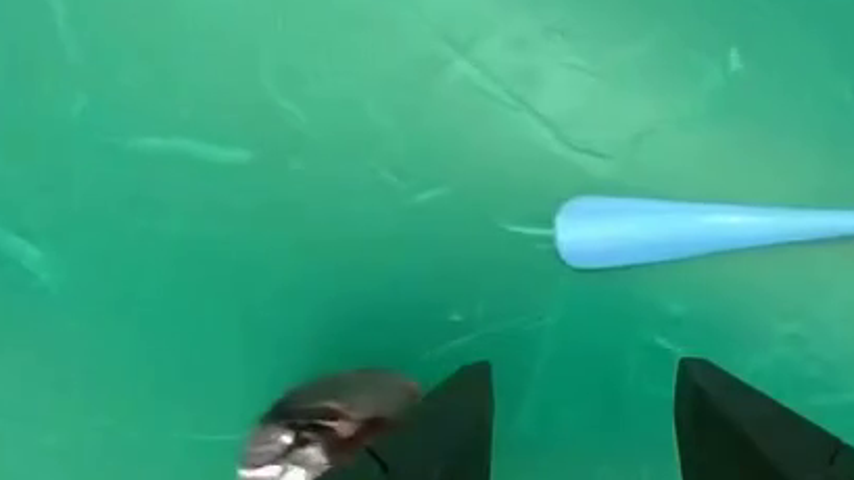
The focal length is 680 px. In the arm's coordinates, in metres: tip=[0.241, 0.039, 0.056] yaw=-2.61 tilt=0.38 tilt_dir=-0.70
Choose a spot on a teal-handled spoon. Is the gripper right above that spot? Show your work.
Teal-handled spoon: at (767, 228)
Spot straight below the gripper: (585, 343)
Offset right in the image ~ 0.047 m
Offset up in the image ~ 0.032 m
Image right, in the arm's axes = (cos(yaw), sin(yaw)) = (cos(-2.61), sin(-2.61)) = (-0.862, -0.507)
Image up, in the arm's axes = (-sin(yaw), cos(yaw)) = (0.507, -0.862)
Move = offset right * image right + offset up * image up = 0.047 * (-0.862, -0.507) + 0.032 * (0.507, -0.862) = (-0.024, -0.051) m
Target = tip + move = (0.241, 0.039) + (-0.024, -0.051) = (0.217, -0.012) m
Length of the move = sqrt((-0.024)**2 + (-0.051)**2) = 0.056 m
Lined up (within 0.02 m)? 0.056 >= 0.02, so no
